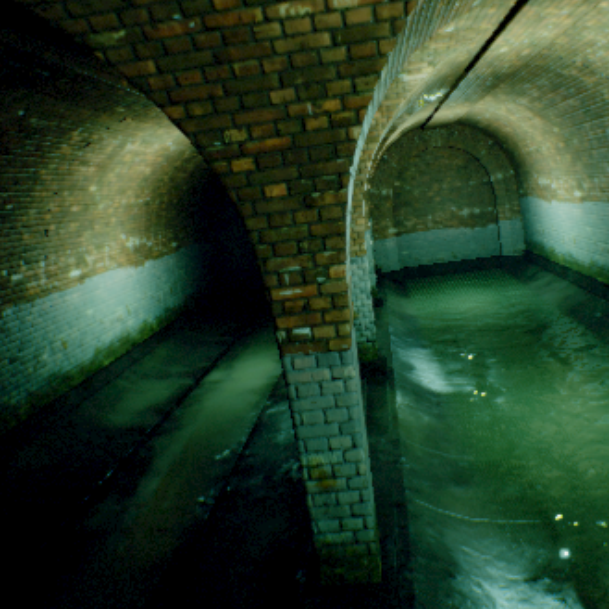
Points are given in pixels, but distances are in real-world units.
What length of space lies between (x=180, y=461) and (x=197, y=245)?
965 centimetres

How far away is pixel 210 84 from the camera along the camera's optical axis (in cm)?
313

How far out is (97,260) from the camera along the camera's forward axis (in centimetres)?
1112

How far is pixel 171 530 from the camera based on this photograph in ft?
21.7

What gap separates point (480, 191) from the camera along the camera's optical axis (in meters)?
18.0

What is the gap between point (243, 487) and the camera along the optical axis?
274 inches

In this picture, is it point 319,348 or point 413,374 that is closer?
point 319,348

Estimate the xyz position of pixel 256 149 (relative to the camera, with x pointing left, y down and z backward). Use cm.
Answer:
(28, -91, -337)

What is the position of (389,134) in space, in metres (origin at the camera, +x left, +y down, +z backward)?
(-1.83, -3.67, -12.25)

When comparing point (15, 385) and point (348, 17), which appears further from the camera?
point (15, 385)

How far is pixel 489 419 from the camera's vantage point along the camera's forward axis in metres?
7.68

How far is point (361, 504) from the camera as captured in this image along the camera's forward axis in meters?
4.01

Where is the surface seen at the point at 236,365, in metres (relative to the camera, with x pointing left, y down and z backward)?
(1.39, 1.20, -12.60)

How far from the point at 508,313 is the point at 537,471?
7.30m

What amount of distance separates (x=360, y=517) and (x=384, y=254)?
48.3 ft

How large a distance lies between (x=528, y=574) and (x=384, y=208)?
14.2m

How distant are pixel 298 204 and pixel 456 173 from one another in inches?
613

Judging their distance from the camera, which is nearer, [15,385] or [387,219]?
[15,385]

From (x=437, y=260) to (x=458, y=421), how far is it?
11.5m

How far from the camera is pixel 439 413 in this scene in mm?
7913

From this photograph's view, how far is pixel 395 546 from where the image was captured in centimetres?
444

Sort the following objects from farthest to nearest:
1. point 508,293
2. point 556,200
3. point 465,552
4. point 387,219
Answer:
point 387,219 > point 508,293 > point 556,200 > point 465,552

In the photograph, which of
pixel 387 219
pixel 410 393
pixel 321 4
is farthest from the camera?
pixel 387 219
